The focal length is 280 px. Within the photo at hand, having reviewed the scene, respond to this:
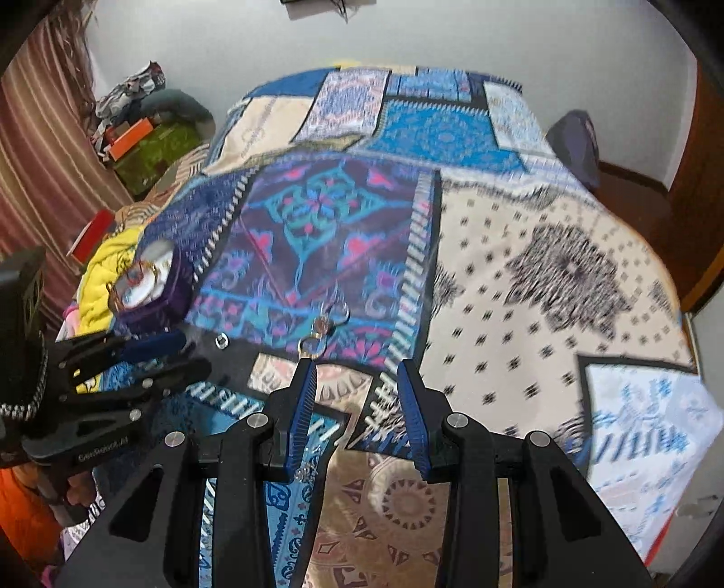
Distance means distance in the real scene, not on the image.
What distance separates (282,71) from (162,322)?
4.838ft

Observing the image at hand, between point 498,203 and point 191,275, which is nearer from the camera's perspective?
point 498,203

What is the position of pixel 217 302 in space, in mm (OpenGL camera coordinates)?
(-116, -3, -220)

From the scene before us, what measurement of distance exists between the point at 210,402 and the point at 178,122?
1.777m

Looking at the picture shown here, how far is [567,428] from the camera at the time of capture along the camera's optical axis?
84mm

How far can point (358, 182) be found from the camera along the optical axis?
25.1 cm

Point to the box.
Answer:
[154,294]

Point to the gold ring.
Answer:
[311, 346]

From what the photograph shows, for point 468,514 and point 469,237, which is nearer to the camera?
point 468,514

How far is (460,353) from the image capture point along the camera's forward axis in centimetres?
15.4

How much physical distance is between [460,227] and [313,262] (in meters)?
0.120

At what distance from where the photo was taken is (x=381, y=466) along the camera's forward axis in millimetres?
128

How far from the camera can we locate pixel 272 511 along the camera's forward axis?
12.1 cm

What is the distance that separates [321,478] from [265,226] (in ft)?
0.693

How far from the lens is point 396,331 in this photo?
188 mm

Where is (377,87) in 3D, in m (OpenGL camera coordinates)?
(0.056, 0.489, -0.506)

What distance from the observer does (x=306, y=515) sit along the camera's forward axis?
4.92 inches

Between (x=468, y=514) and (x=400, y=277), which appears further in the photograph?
(x=400, y=277)

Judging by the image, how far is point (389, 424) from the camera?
0.468 feet
